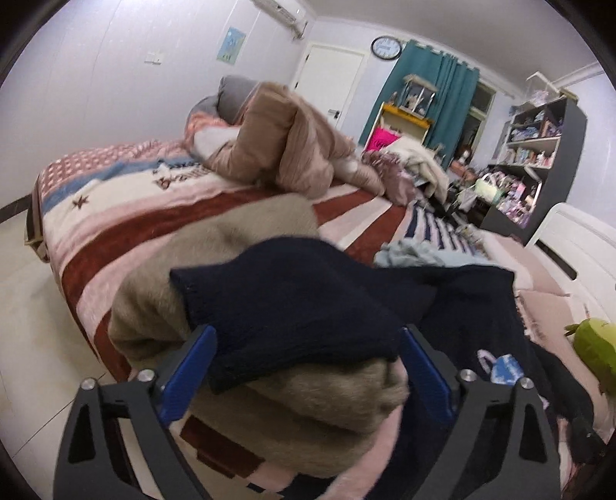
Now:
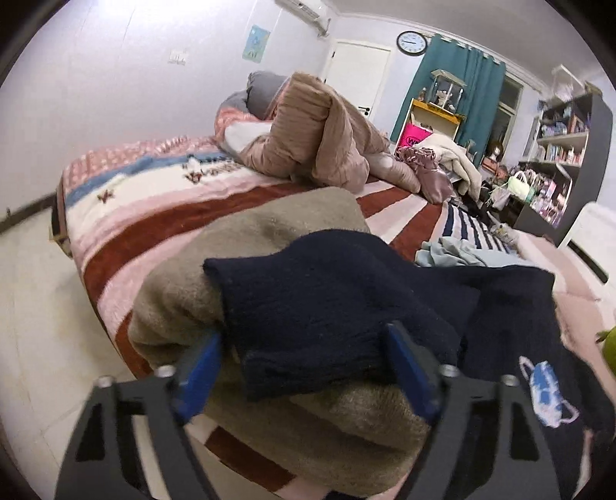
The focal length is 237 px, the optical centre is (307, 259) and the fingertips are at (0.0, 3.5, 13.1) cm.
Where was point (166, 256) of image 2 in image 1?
[139, 260]
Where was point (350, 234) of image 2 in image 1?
[299, 240]
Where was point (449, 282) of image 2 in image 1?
[405, 282]
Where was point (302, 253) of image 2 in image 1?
[255, 260]
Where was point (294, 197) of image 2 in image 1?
[254, 204]
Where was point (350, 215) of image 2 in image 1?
[302, 222]
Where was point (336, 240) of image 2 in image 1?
[287, 247]
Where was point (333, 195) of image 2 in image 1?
[288, 202]
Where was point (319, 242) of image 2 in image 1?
[270, 249]
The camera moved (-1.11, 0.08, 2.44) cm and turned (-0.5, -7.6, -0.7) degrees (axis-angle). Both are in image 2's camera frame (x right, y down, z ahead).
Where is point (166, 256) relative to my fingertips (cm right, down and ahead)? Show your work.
In image 1: (139, 260)
Lens distortion: too large to triangulate
Depth by eye ~ 25.2 cm
Right of the camera ~ -17.1 cm
Down from the camera ~ -0.4 cm
From the fingertips = (right, down, depth) - fingertips = (-17.1, -0.4, 25.2) - (0.0, 3.5, 13.1) = (-17.1, -3.9, 12.1) cm
Between the fingers? no
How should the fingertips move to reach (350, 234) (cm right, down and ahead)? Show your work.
In image 1: (299, 240)
Lens distortion: small
Corrected for the turn = (299, 240) rotated by (0.5, 7.6, 0.7) degrees = (331, 238)
Parallax in x = 331 - 350 = -19 px
Pixels from centre = 331 - 307 = 24 px
Depth = (focal length * move right - pixels from centre * move ahead) / parallax = (237 * (-1.11) - 24 * 2.44) / (-19) = (-263.07 - 58.56) / (-19) = -321.63 / (-19) = 16.9 cm
Right of the camera = (x - centre x) * depth / focal length = (350 - 307) * 16.9 / 237 = 3.1 cm
Down from the camera = (y - centre y) * depth / focal length = (234 - 259) * 16.9 / 237 = -1.8 cm
From the fingertips = (right, down, depth) - fingertips = (3.1, -1.8, 16.9) - (0.0, 3.5, 13.1) = (3.1, -5.3, 3.8) cm
Between the fingers? no
